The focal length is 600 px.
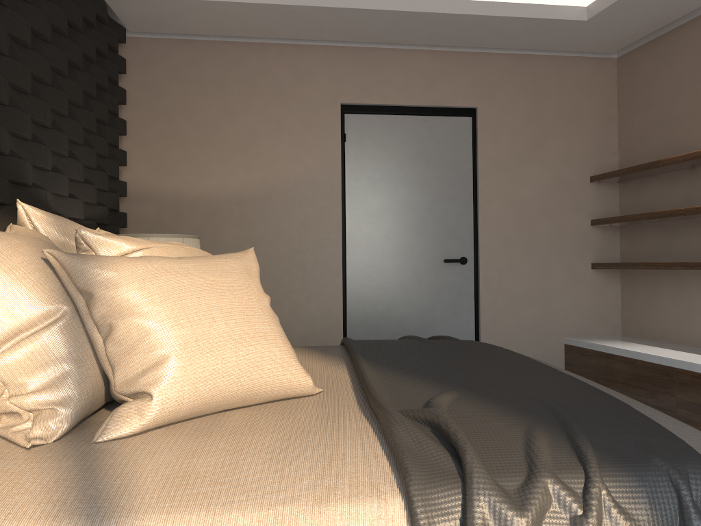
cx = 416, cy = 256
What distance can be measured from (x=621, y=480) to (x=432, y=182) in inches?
139

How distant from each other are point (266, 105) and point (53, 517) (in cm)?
362

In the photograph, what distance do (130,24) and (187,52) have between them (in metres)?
0.39

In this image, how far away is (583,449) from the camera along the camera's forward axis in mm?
1079

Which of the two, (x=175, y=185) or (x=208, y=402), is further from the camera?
(x=175, y=185)

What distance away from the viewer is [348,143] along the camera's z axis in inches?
171

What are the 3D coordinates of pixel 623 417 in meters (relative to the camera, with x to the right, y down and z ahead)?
(0.44, 0.34, 1.28)

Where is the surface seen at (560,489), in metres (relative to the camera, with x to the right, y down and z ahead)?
(0.24, 0.38, 0.99)

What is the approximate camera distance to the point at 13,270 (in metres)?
1.23

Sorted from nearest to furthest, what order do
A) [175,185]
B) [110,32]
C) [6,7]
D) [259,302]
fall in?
[259,302] → [6,7] → [110,32] → [175,185]

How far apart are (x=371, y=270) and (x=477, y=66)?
1.69 meters

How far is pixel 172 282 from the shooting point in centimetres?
131

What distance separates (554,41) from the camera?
4.24m

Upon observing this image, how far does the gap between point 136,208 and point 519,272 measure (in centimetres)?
272

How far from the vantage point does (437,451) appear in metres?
1.07

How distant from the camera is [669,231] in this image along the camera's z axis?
4.08 metres

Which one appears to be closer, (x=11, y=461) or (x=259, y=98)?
(x=11, y=461)

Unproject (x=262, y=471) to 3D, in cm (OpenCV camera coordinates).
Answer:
(-27, 37, 104)

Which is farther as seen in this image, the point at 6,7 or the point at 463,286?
the point at 463,286

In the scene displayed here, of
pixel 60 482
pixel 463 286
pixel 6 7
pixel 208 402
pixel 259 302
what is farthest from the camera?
pixel 463 286

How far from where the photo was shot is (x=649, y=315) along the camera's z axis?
4270mm

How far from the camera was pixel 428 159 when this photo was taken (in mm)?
4418

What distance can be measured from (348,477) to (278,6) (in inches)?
129
